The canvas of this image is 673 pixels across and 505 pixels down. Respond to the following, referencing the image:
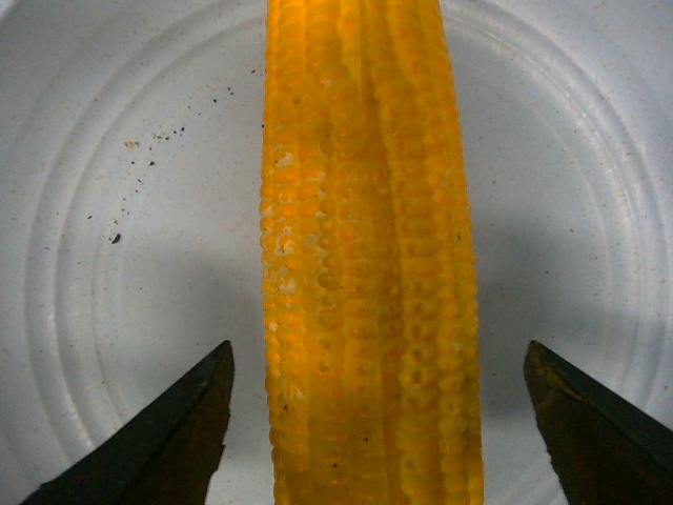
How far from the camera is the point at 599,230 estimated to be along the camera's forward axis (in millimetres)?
128

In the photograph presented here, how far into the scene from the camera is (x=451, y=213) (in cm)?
8.0

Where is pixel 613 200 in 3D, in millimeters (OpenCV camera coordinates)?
(84, -17, 127)

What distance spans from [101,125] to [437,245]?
0.093m

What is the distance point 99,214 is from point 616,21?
0.486 feet

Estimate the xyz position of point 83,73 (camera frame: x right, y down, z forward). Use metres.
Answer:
(-0.062, -0.045, 0.102)

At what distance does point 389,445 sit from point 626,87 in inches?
4.58

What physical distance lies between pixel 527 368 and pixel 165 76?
0.394 ft

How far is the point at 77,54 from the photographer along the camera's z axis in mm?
99

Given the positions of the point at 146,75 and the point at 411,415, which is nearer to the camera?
the point at 411,415

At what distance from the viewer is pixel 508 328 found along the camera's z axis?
0.421 feet

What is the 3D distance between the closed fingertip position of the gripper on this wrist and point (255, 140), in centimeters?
6.6

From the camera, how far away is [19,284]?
0.109m

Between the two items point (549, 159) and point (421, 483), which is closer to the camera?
point (421, 483)

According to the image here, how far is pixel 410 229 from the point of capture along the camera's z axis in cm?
7.7

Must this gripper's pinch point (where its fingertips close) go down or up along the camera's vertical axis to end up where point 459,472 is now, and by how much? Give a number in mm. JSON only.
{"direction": "down", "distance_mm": 20}

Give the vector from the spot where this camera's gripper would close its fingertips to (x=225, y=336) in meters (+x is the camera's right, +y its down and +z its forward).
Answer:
(-0.040, 0.000, 0.019)

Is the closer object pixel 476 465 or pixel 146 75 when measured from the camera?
pixel 476 465

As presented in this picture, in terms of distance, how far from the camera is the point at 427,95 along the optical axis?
79 mm

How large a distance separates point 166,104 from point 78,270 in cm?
5.2

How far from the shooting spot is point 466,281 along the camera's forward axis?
83mm

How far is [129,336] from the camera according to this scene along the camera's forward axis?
11.8 centimetres

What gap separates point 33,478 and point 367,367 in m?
0.104

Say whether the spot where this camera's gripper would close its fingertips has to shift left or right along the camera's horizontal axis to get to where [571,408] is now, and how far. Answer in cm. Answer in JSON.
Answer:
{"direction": "right", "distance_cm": 3.9}

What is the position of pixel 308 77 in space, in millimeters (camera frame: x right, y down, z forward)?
(-5, -34, 80)
